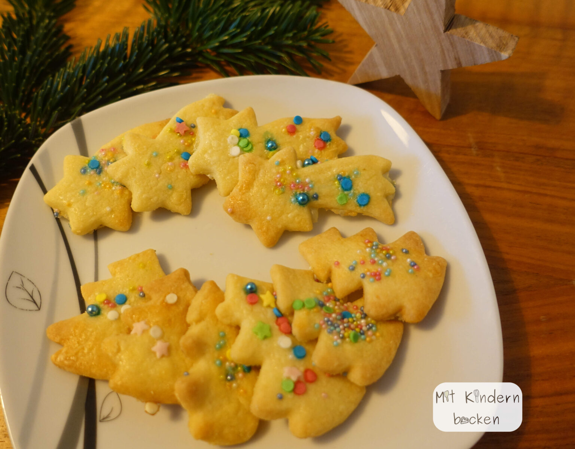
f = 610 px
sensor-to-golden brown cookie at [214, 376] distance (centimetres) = 24.4
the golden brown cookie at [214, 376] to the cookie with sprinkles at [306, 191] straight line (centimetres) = 9.3
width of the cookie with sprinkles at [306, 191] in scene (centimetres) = 3.9
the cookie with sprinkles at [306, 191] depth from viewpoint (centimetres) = 28.1
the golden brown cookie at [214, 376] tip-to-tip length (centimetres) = 6.5
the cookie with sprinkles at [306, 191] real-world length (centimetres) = 7.8
